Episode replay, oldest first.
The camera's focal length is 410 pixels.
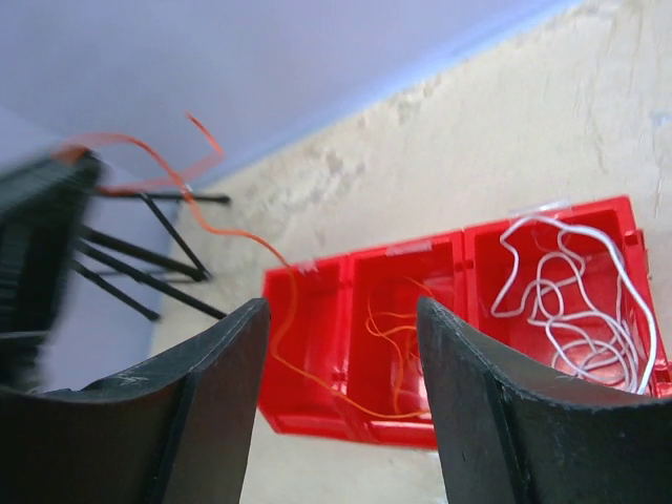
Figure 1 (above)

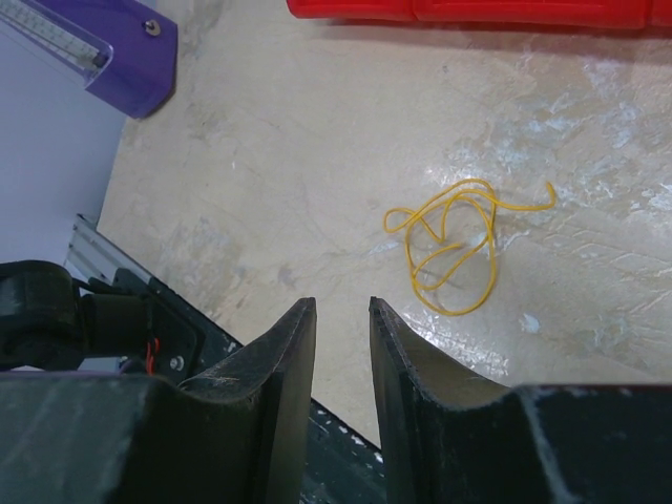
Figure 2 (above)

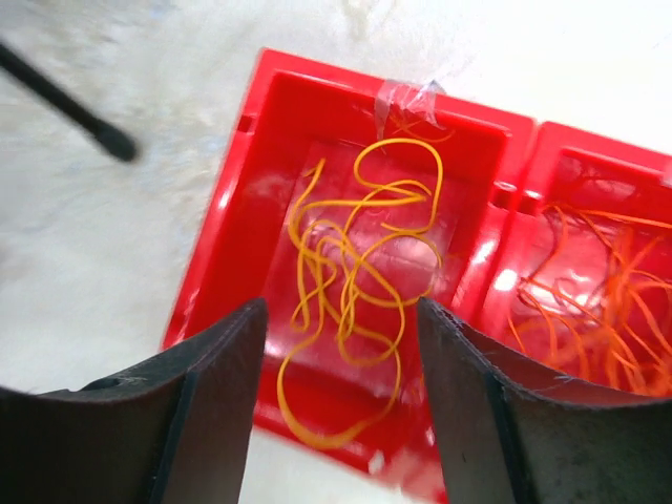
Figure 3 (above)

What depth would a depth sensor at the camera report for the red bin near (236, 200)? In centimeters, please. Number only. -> 18.1
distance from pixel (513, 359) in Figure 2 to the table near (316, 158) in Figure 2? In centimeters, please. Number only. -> 20.3
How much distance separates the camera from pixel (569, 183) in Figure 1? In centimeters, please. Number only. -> 38.9
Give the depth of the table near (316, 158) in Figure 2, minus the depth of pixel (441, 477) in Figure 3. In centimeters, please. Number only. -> 14.8
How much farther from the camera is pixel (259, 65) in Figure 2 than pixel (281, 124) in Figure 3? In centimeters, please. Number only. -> 19.0
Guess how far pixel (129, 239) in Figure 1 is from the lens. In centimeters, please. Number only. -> 79.7
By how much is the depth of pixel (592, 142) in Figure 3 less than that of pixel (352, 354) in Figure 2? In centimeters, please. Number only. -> 11.9
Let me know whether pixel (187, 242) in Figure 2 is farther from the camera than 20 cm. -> yes
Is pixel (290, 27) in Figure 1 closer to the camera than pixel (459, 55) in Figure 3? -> no
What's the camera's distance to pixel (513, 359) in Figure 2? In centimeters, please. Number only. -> 21.3
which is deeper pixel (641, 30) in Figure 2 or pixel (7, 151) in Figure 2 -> pixel (7, 151) in Figure 2
